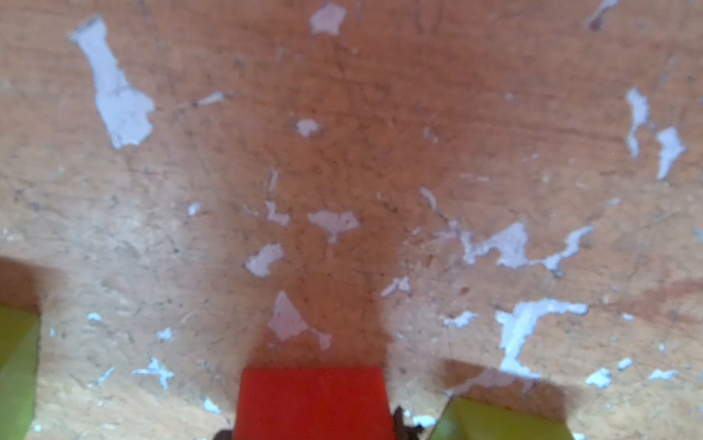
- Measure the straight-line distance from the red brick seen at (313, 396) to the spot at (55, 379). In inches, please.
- Approximately 2.3 inches.
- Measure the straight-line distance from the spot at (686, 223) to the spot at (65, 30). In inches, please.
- Approximately 4.7 inches.
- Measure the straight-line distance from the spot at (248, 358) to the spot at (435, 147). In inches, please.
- Approximately 2.3 inches.
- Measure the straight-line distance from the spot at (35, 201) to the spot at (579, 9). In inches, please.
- Approximately 3.9 inches.
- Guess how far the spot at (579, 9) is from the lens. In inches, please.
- Approximately 3.0 inches.
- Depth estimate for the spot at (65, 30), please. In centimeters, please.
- Approximately 6.7 centimeters.
